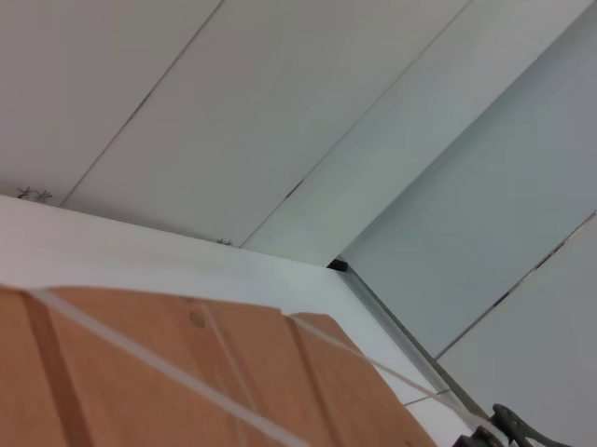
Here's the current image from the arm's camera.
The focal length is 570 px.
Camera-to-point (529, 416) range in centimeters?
90.3 cm
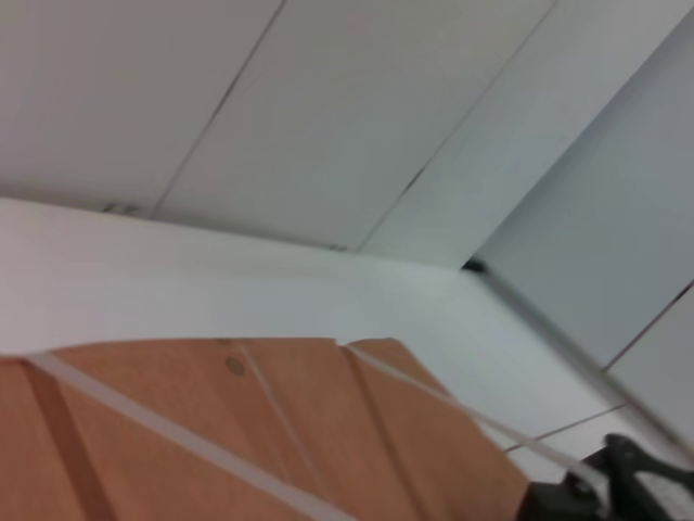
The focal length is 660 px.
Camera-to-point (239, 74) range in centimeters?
55.8 cm
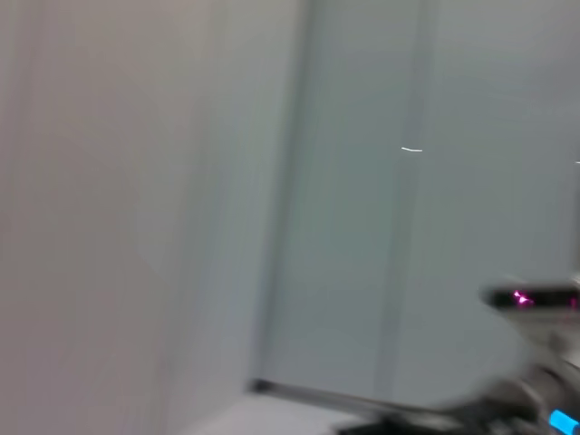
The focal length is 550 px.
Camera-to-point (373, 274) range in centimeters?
100.4 cm
